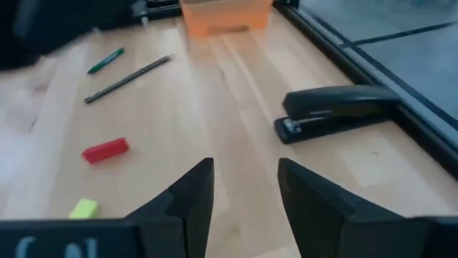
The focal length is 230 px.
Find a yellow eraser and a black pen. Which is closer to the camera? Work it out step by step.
Yellow eraser: at (84, 211), depth ≈ 23.6 cm
Black pen: at (89, 99), depth ≈ 35.4 cm
Depths: 23.6 < 35.4
Closer: yellow eraser
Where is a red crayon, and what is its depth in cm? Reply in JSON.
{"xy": [113, 147], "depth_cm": 28.1}
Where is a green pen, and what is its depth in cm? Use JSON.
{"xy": [97, 67], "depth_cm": 41.0}
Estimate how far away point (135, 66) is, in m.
0.417
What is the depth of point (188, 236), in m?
0.062
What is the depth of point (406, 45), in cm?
201.9
